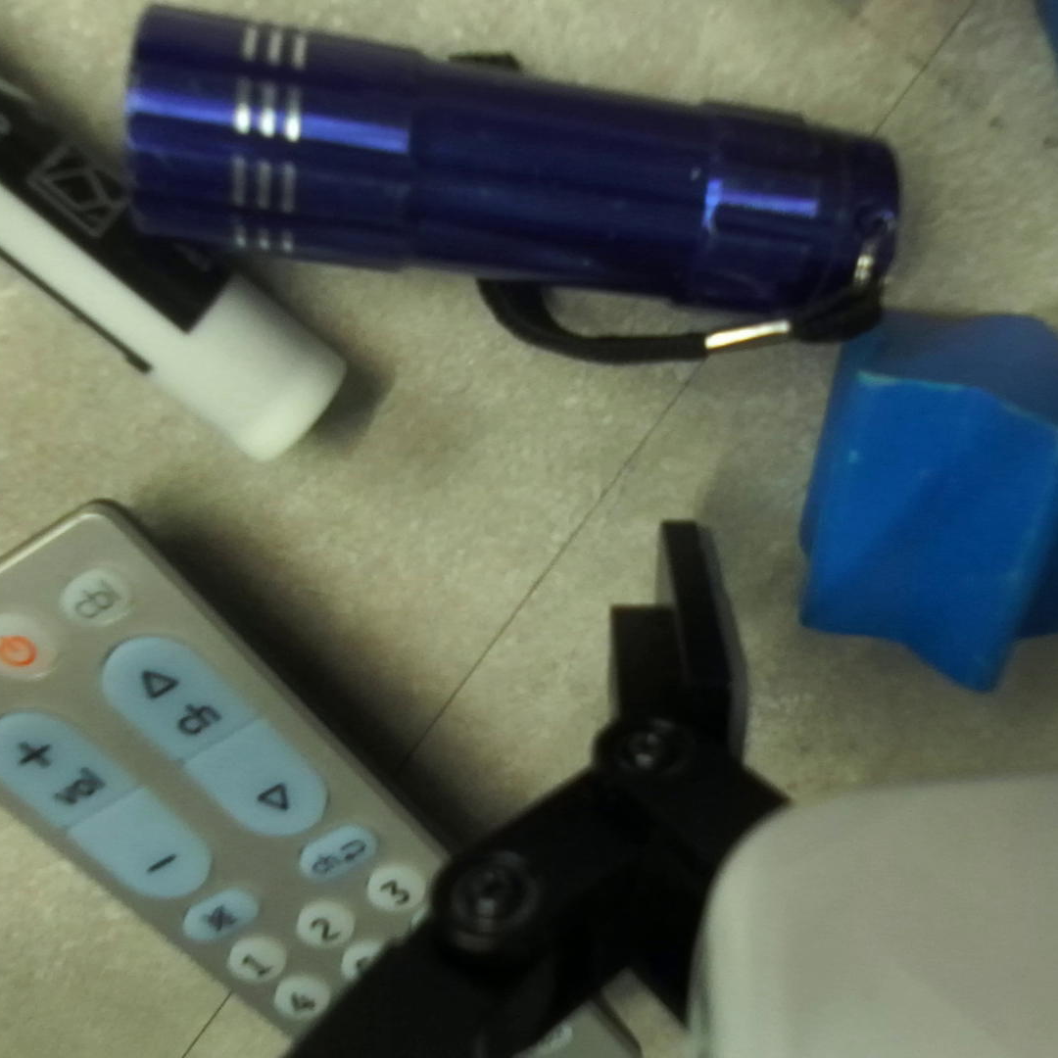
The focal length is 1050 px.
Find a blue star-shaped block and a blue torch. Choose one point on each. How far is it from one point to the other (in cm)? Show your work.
Blue star-shaped block: pixel (950, 492), depth ≈ 13.2 cm
Blue torch: pixel (568, 186), depth ≈ 11.7 cm
Gap in the image plane ≈ 5.9 cm
Depth gap = 13.2 − 11.7 = 1.5 cm
Total distance = √(gap in the image plane² + depth gap²) = √(5.9² + 1.5²) = 6.1 cm
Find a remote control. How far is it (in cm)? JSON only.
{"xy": [186, 727], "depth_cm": 15.4}
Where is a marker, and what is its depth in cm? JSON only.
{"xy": [30, 186], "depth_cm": 11.7}
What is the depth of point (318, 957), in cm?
18.0
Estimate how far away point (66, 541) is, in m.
0.14
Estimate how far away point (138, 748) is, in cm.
15.5
